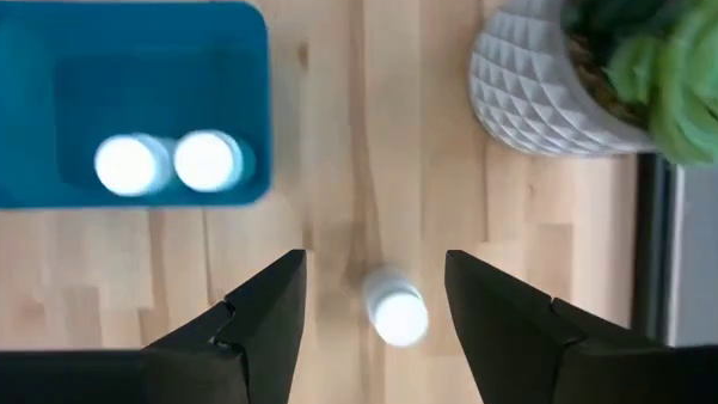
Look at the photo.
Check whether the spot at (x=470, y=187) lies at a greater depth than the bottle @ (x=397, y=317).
Yes.
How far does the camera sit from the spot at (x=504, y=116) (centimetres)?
Around 27.4 centimetres.
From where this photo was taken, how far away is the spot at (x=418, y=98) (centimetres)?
Around 31.7 centimetres.
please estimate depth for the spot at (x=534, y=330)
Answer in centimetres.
Around 6.6 centimetres.
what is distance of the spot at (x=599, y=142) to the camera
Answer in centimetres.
Around 22.4 centimetres.
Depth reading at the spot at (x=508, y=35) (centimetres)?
Around 24.3 centimetres.
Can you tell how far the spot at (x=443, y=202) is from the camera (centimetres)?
Around 32.5 centimetres.
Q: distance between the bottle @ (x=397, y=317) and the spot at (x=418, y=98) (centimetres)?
Around 17.1 centimetres.
